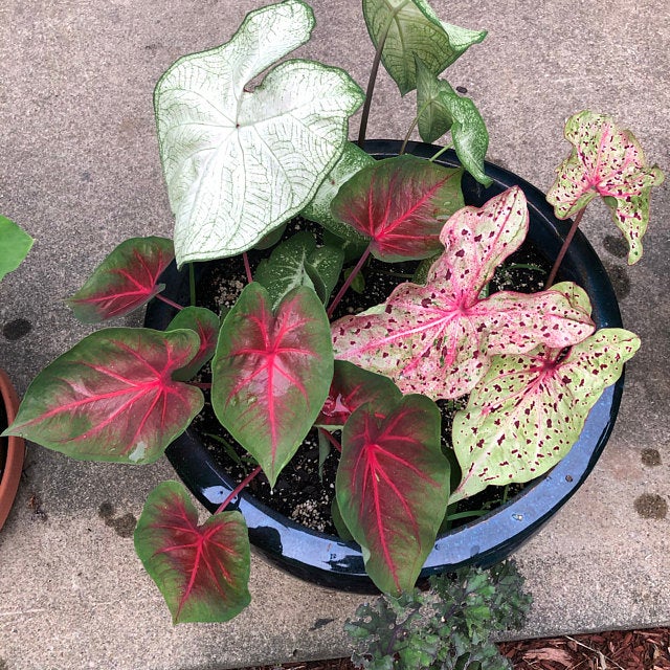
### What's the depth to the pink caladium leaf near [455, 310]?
From the viewpoint of this photo, the pink caladium leaf near [455, 310] is 95.4 cm away.

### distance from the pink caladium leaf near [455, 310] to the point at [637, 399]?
The vector from the pink caladium leaf near [455, 310] to the point at [637, 399] has a length of 49.1 cm.

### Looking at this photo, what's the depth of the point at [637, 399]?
The scene depth at the point at [637, 399] is 135.4 cm.

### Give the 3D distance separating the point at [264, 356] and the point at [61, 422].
A straight line from the point at [264, 356] to the point at [61, 422] would be 17.5 cm long.

